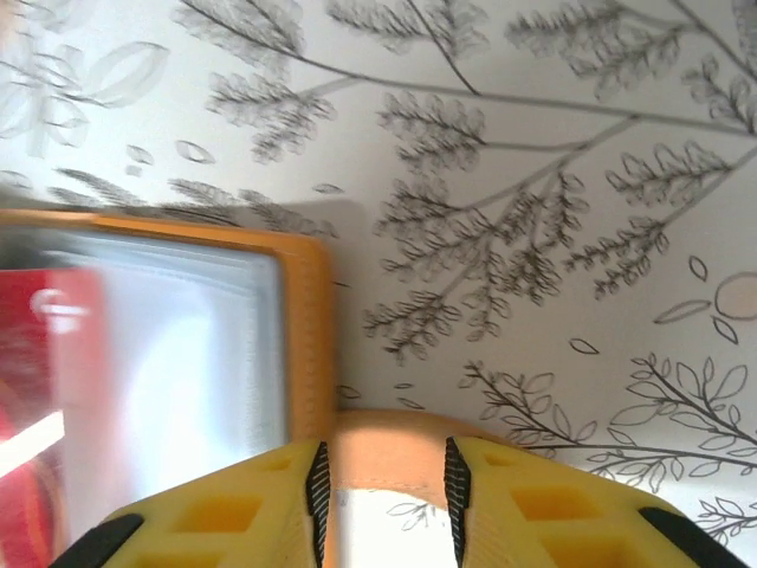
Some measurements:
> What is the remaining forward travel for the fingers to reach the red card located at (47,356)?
18 millimetres
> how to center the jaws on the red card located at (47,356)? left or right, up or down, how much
left 77 millimetres, then up 13 millimetres
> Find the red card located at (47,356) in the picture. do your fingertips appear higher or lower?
lower
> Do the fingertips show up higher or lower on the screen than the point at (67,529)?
higher
